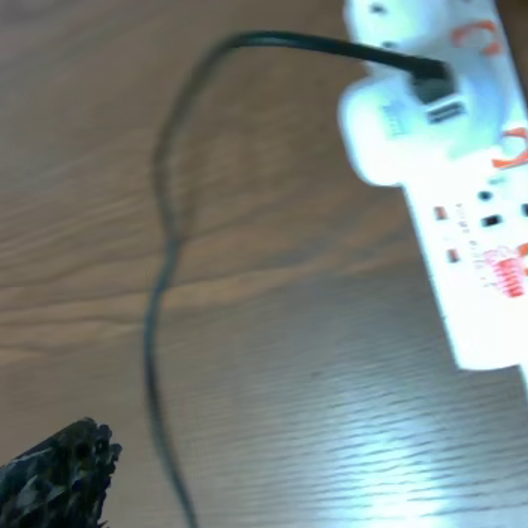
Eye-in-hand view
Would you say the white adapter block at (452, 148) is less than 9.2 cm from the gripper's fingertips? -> No.
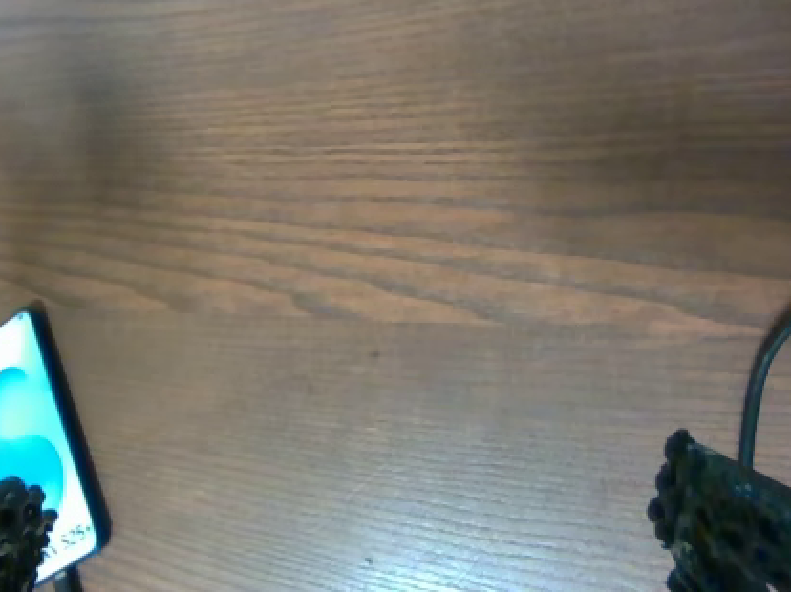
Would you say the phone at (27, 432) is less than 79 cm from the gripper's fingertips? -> Yes.
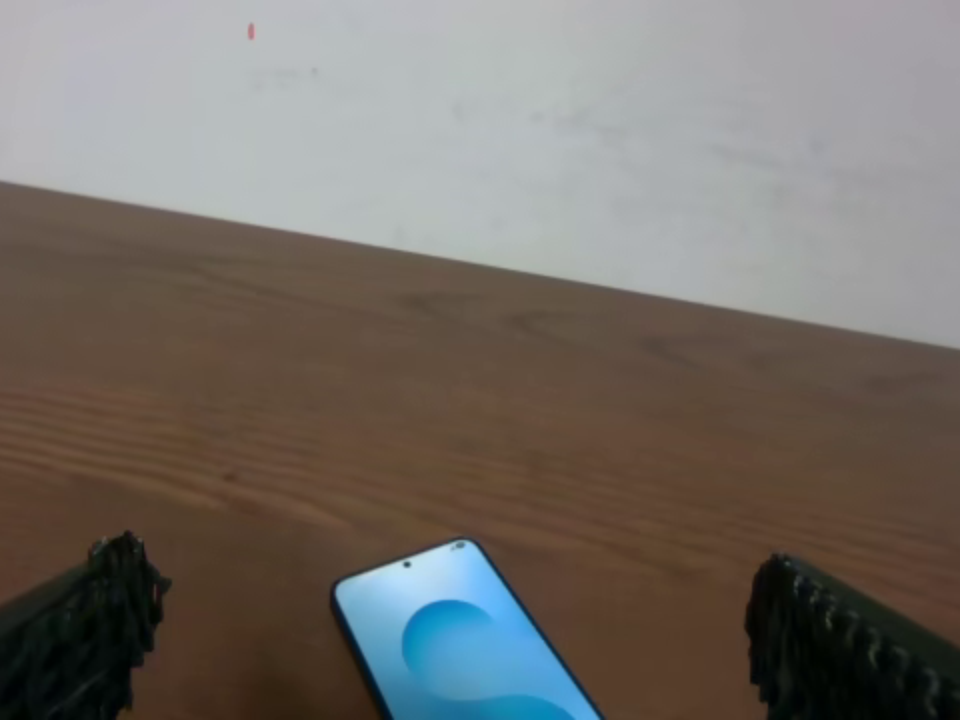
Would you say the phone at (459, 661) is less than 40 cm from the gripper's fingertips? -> Yes.
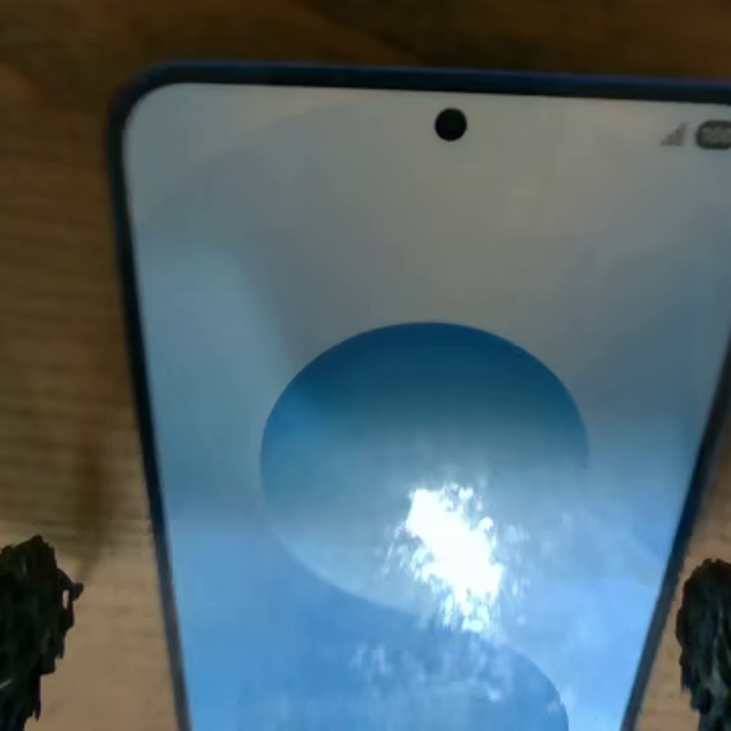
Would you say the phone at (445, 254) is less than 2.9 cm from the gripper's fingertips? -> No.
